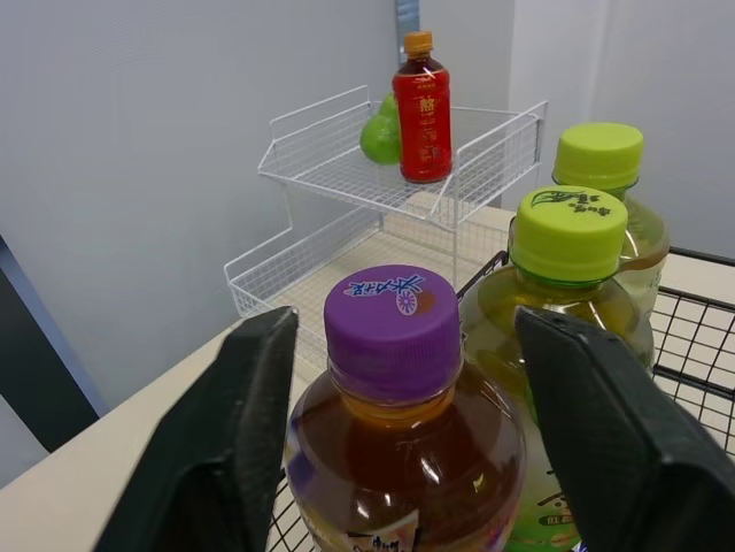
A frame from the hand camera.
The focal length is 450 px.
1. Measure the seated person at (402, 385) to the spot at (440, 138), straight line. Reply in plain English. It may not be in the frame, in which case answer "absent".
absent
2. Check the photo: how much farther is the spot at (18, 56) than the spot at (621, 297)? Reply in plain English.
My estimate is 0.329m.
3. Give me the range from the camera to the spot at (113, 35). Reply in plain English.
0.531m from the camera.
4. At which pixel can you see a purple-capped bottle, and how far away, in meters? It may not be in the frame, in which case answer "absent".
(396, 450), 0.098m
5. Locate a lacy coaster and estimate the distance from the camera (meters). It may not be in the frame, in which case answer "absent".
absent
